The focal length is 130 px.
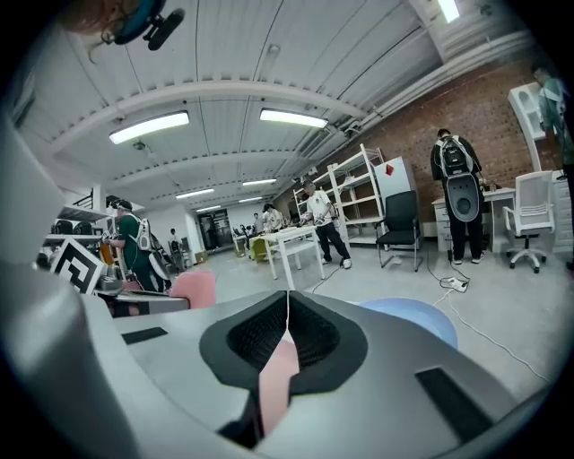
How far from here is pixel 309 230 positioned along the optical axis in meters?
1.775

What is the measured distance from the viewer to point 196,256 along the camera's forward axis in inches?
177.21

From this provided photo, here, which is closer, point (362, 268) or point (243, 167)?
point (362, 268)

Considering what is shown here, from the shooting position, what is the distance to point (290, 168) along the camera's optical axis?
449.8cm

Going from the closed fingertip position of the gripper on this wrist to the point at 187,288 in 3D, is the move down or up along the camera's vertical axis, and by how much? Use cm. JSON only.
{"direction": "down", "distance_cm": 4.3}

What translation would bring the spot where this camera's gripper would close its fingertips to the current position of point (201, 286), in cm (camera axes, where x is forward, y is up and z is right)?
(7.3, -4.5, -13.0)

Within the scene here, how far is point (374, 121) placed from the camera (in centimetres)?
194.1

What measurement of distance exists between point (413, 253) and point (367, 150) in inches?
75.37

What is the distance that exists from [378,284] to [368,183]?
2.174 meters

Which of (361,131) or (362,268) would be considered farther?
(361,131)

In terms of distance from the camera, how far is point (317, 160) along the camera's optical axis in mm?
3838

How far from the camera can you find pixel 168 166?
234.6 centimetres

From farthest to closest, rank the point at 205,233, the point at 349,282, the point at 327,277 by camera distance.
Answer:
the point at 205,233, the point at 327,277, the point at 349,282

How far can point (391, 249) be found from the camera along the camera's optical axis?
201.6cm

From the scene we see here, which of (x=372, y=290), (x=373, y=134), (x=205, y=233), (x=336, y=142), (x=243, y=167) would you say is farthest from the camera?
(x=205, y=233)

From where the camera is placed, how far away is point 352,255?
2.325m

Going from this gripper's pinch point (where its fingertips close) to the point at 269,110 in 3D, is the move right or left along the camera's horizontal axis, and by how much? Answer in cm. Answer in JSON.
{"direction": "left", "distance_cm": 25.7}

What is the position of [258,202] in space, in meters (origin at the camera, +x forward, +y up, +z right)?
(5.342, 0.890, -1.205)

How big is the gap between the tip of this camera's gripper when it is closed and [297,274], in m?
2.206

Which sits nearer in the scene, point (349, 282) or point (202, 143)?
point (349, 282)

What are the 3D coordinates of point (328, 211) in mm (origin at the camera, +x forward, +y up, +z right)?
(2085, 207, 633)

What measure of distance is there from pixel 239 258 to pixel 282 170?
11.112 ft

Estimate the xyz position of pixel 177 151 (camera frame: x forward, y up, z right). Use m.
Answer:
(2.132, 1.495, -2.304)

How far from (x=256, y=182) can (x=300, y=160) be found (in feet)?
5.181

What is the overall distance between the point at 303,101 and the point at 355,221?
7.779 feet

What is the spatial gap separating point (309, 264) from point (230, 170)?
341.5cm

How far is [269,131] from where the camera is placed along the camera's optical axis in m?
2.498
